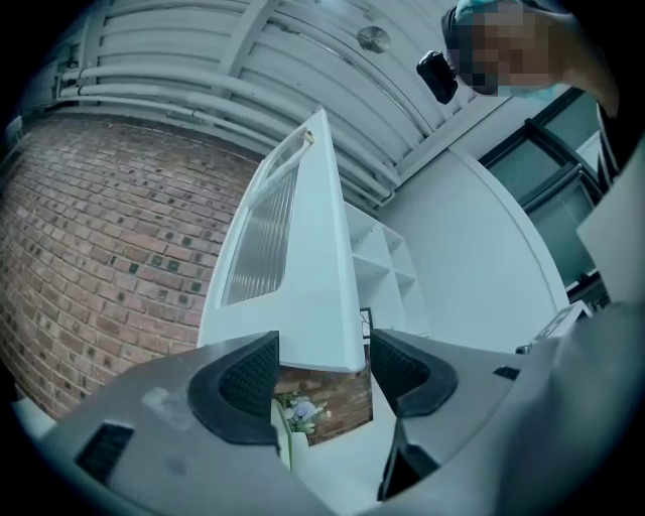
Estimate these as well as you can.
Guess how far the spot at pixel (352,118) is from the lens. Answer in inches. 43.4 inches.
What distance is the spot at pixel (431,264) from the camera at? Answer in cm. 110.7 centimetres.
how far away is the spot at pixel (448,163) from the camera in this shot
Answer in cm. 109.8 centimetres.
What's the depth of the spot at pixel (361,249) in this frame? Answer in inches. 36.4 inches.
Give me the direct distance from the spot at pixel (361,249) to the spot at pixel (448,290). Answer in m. 0.766 metres.
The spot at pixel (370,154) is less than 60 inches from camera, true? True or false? True.
